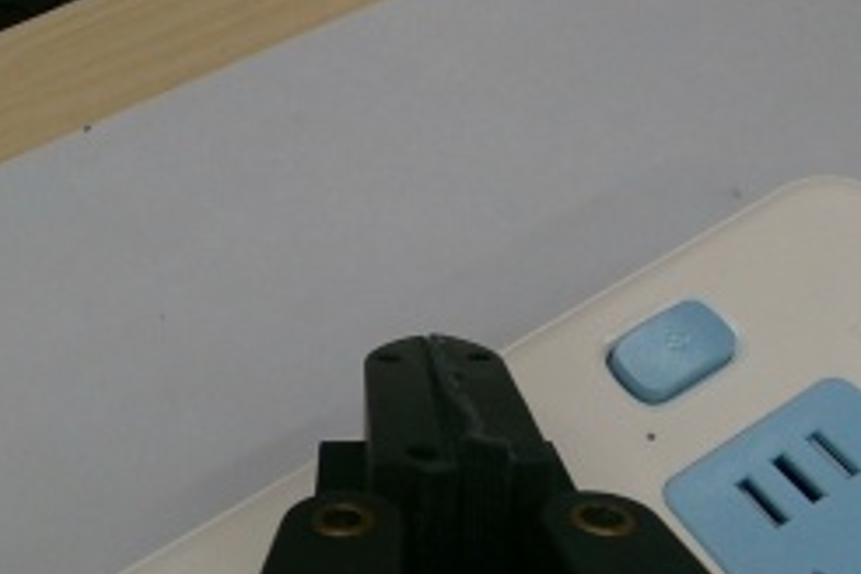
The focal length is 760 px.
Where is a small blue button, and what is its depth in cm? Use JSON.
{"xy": [677, 348], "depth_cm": 11.4}
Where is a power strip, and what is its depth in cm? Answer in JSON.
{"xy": [813, 386], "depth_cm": 11.0}
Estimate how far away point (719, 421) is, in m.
0.109
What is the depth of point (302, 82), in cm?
20.5
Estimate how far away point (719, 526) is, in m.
0.102
